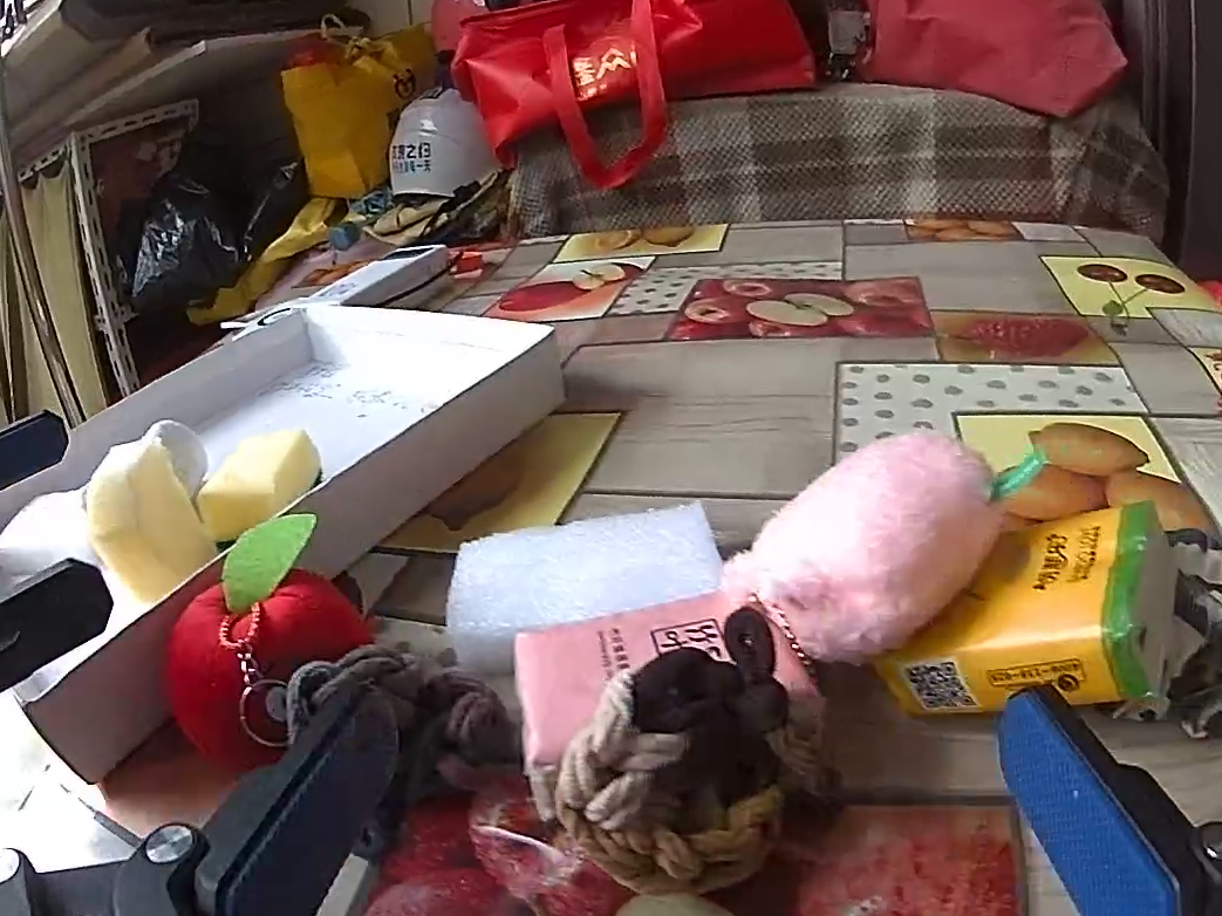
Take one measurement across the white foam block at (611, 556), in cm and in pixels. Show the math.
Actual size ≈ 9.4 cm
Edge pixels: (446, 630), (704, 516)
Apparent size = √((704 − 446)² + (630 − 516)²) = 282 px
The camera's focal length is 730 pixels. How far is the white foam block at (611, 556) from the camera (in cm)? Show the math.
Depth = focal length × actual size / apparent size = 730 × 9.4 / 282 = 24.3 cm
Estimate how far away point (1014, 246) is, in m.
0.533
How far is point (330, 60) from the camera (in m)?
0.818
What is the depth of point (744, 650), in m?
0.158
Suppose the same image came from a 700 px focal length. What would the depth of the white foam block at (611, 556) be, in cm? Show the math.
Depth = focal length × actual size / apparent size = 700 × 9.4 / 282 = 23.3 cm
